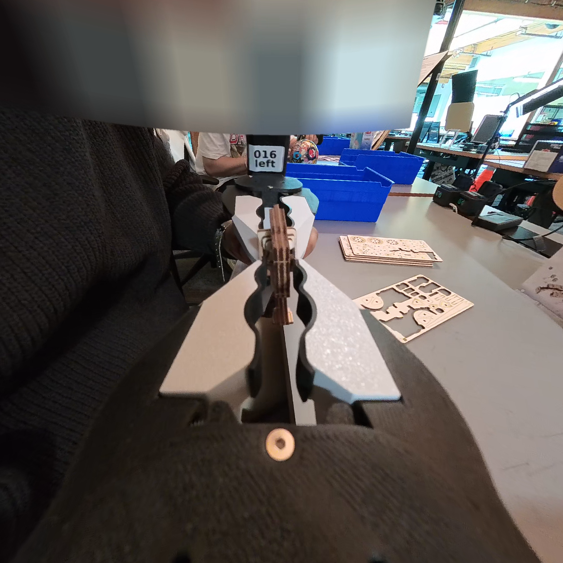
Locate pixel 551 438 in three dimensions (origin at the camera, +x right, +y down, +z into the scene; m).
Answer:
(0.237, 0.138, 0.208)

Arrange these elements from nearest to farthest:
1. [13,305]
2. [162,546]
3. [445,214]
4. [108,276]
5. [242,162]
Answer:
[162,546] < [13,305] < [108,276] < [445,214] < [242,162]

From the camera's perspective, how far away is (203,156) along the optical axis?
1.08 metres

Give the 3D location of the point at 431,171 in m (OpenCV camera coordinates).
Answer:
(1.984, -1.453, 3.124)

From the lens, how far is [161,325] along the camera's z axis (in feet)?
0.92

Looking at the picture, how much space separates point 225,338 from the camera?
8.0 centimetres

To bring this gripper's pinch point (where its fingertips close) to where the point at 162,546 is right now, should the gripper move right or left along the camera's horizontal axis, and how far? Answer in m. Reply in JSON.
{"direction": "left", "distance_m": 0.019}

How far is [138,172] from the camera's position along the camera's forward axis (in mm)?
266

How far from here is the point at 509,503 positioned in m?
0.17

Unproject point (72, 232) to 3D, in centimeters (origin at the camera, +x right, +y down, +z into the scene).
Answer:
(-14.1, -3.3, 15.9)

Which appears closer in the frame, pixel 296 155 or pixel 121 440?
pixel 121 440

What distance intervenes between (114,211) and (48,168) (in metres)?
0.07

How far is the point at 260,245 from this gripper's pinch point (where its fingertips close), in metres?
0.02

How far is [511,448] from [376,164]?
0.99 m

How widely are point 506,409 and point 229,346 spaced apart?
0.972 ft

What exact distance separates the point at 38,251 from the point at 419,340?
365 millimetres

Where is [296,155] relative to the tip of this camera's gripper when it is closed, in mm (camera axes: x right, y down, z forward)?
(65, -536, 880)

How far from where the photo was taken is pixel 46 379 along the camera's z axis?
170 millimetres

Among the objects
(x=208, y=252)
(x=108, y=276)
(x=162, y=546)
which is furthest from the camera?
(x=208, y=252)

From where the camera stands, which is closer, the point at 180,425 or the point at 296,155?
the point at 180,425

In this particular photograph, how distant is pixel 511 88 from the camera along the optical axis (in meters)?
4.63

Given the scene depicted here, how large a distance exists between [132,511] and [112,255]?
21.7 centimetres

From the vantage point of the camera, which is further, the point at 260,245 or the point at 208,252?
the point at 208,252

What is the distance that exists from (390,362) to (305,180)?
1.787 ft

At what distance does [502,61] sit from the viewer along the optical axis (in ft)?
15.15

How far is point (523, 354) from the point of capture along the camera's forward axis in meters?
0.28

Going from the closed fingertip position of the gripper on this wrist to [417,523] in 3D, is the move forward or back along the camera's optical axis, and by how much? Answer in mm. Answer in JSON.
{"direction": "back", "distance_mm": 113}
